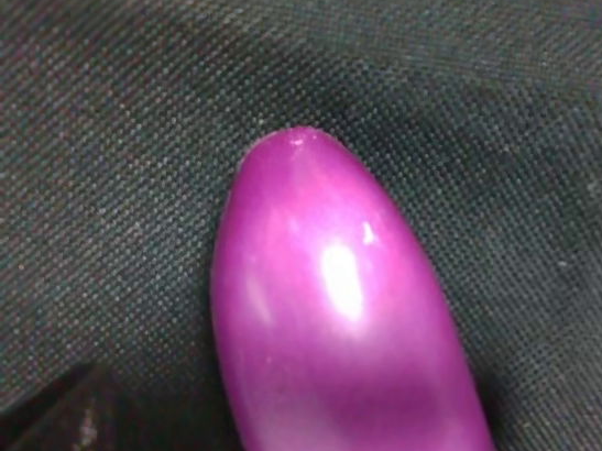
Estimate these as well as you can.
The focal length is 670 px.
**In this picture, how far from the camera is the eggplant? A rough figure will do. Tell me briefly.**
I'd estimate 0.12 m.

